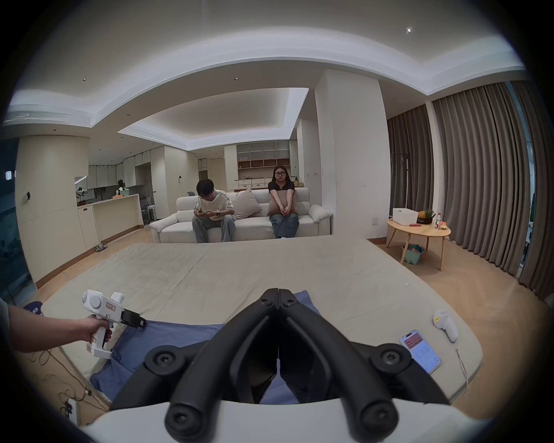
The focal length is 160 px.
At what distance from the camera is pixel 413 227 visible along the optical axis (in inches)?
51.41

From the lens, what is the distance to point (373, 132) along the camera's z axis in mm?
1611

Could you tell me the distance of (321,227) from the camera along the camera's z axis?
2.01m

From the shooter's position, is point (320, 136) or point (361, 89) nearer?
point (361, 89)

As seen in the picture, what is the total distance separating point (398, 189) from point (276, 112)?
11.206 feet

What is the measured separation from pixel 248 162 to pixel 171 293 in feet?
18.36

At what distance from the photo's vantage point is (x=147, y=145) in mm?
3540

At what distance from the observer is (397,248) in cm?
179.4

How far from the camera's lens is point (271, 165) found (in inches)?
219.02

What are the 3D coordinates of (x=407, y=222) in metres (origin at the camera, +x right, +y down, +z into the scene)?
(1.377, 0.004, 1.370)

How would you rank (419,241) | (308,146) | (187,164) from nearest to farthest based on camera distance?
1. (419,241)
2. (308,146)
3. (187,164)

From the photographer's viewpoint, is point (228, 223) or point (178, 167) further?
point (178, 167)

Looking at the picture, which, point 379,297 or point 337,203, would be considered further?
point 337,203

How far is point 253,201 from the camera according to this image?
2.43 metres

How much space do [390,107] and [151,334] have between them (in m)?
4.12

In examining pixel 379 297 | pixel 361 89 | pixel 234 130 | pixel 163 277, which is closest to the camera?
pixel 379 297

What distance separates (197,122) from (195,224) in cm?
323.3

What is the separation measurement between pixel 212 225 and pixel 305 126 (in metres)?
3.07

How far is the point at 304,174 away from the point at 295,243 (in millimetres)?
2999

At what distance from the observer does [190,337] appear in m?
0.36

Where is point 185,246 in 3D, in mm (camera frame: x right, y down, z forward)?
(-685, 187, 1101)

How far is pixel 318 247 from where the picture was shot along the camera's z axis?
970 millimetres

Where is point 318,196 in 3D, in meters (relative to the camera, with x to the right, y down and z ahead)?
(0.999, -0.600, 3.831)
